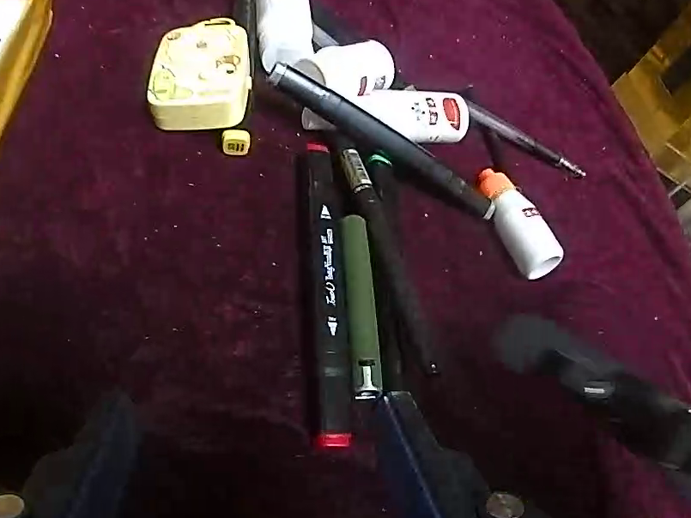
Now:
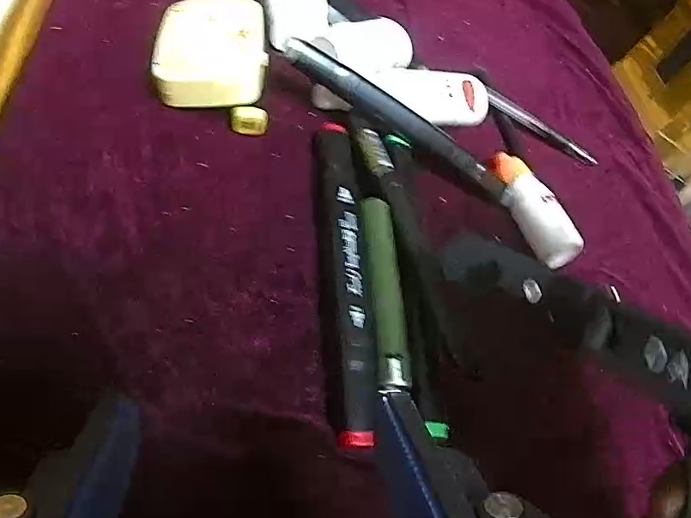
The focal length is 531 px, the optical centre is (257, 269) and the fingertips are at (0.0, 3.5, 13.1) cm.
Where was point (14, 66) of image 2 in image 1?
[15, 93]
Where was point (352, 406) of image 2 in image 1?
[327, 409]
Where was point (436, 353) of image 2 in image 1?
[409, 361]
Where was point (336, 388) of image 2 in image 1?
[313, 393]
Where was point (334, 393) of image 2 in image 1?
[311, 397]
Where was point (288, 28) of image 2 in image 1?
[276, 53]
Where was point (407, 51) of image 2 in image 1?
[390, 72]
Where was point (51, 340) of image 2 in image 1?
[48, 345]
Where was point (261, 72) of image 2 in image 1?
[246, 96]
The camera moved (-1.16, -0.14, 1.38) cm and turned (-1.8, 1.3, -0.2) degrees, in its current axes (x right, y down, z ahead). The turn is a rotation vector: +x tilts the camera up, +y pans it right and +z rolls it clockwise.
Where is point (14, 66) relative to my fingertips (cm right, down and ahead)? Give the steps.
Same point in image 1: (15, 93)
Lens distortion: too large to triangulate
Estimated depth ~ 18.2 cm
Right of the camera ~ -9.6 cm
Down from the camera ~ -8.0 cm
Offset = (right, down, depth) - fingertips = (-9.6, -8.0, 18.2) - (0.0, 3.5, 13.1) = (-9.6, -11.5, 5.1) cm
Would the fingertips close on that exact spot? no
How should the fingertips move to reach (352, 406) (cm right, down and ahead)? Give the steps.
Same point in image 1: (327, 409)
Lens distortion: small
Corrected for the turn = (327, 409) rotated by (1.8, -1.3, 0.2) degrees = (314, 391)
Parallax in x = 314 - 352 = -38 px
Pixels from centre = 314 - 257 = 57 px
Depth = (focal length * move right - pixels from centre * move ahead) / parallax = (531 * (-1.16) - 57 * 1.38) / (-38) = (-615.96 - 78.66) / (-38) = -694.62 / (-38) = 18.3 cm
Right of the camera ~ 3.4 cm
Down from the camera ~ 4.9 cm
Offset = (right, down, depth) - fingertips = (3.4, 4.9, 18.3) - (0.0, 3.5, 13.1) = (3.4, 1.4, 5.2) cm
Would the fingertips close on that exact spot? no
